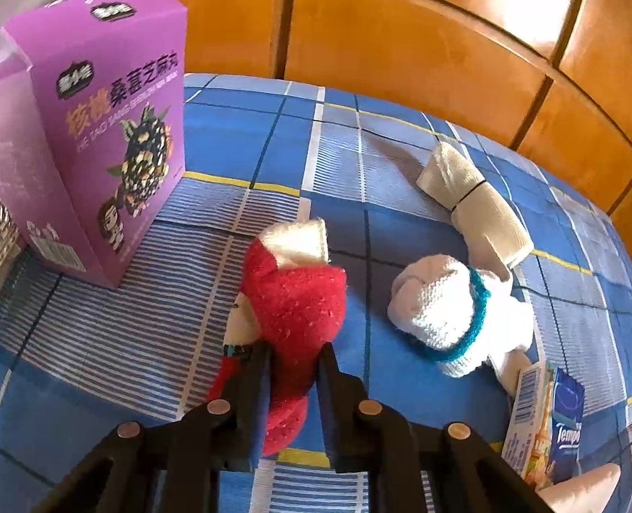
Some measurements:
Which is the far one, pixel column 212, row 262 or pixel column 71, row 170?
pixel column 212, row 262
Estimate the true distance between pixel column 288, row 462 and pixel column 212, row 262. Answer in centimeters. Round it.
approx. 10 cm
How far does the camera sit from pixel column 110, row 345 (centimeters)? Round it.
approx. 11 cm
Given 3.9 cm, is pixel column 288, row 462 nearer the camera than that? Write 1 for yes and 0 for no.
0
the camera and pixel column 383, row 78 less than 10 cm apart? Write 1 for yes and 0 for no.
0
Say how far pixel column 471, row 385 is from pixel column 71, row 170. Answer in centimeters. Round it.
approx. 20 cm
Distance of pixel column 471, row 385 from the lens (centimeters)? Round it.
approx. 13 cm
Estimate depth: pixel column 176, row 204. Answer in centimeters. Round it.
approx. 16 cm
